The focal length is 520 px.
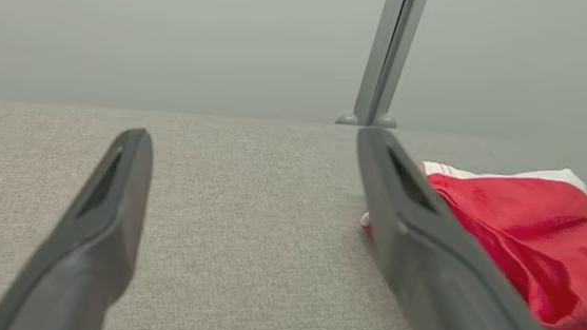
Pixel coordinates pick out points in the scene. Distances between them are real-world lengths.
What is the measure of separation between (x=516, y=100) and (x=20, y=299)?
961 millimetres

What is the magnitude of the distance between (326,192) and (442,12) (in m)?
0.51

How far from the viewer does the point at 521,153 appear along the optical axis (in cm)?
56.4

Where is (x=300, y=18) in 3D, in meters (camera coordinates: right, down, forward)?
(0.011, -0.213, 0.748)

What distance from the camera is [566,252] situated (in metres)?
0.33

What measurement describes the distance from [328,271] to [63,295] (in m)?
0.28

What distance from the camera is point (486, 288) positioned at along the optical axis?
0.07 metres

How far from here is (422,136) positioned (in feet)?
1.83

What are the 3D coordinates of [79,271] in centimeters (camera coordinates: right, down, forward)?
(-3.0, 1.5, 7.6)

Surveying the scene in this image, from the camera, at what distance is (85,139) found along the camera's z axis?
426 mm

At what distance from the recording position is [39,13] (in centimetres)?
66.1

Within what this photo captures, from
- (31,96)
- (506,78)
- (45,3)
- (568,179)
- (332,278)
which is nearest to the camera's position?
(332,278)

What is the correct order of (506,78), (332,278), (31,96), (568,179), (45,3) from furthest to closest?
(506,78) > (31,96) > (45,3) > (568,179) > (332,278)

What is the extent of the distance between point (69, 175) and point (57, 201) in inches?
1.21

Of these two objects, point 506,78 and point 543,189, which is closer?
point 543,189

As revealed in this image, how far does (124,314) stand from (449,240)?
24.2 cm

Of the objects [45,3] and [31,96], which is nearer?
[45,3]

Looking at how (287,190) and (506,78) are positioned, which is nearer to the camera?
(287,190)

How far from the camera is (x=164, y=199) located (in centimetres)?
37.0

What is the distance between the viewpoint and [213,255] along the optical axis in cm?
33.1

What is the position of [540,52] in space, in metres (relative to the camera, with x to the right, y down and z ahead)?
(0.413, -0.187, 0.873)

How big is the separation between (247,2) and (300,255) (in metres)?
0.47

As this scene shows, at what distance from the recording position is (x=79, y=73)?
0.72 m
